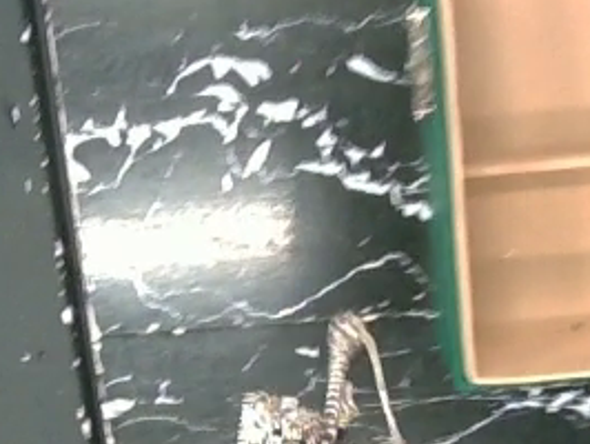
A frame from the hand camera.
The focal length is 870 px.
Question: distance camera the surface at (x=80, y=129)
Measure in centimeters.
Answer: From the viewpoint of this photo, the surface at (x=80, y=129) is 36.0 centimeters away.

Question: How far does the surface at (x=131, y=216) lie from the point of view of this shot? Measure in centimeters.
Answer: Relative to the camera, the surface at (x=131, y=216) sits at a depth of 36.3 centimeters.

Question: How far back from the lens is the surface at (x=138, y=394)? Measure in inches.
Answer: The z-distance from the camera to the surface at (x=138, y=394) is 14.6 inches.

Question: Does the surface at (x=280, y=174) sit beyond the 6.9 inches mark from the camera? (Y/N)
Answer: Y.

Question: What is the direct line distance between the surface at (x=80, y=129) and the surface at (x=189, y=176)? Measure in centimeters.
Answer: distance from the surface at (x=80, y=129) to the surface at (x=189, y=176) is roughly 4.7 centimeters

